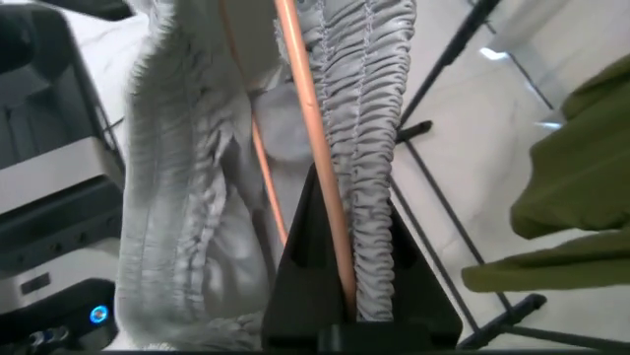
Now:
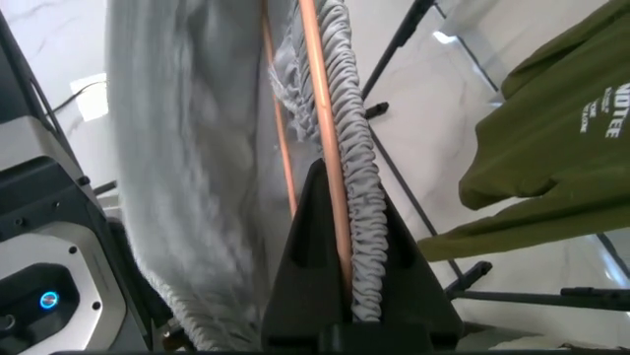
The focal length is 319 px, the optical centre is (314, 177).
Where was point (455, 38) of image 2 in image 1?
[505, 55]
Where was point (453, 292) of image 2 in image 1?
[500, 326]
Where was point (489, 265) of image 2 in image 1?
[543, 299]
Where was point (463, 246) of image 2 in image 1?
[515, 278]
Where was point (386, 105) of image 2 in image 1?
[429, 123]
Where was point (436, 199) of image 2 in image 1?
[482, 224]
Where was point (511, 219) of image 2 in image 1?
[574, 255]
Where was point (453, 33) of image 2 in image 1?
[503, 49]
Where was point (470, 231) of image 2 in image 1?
[523, 263]
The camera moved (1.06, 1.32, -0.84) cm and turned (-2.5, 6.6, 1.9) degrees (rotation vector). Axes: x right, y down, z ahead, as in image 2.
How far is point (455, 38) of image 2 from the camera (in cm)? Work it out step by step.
Match in image 1: (505, 55)
Lens distortion: small
Corrected for the turn = (505, 55) rotated by (2.5, -6.6, -1.9) degrees = (457, 41)
Shift in y = 41 - 38 = 3 px, too small to triangulate
Depth by eye ~ 151.9 cm
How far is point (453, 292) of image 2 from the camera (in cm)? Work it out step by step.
Match in image 1: (500, 326)
Lens distortion: small
Corrected for the turn = (500, 326) rotated by (2.5, -6.6, -1.9) degrees = (455, 296)
Shift in y = 296 - 292 = 4 px, too small to triangulate
Depth by eye ~ 107.8 cm
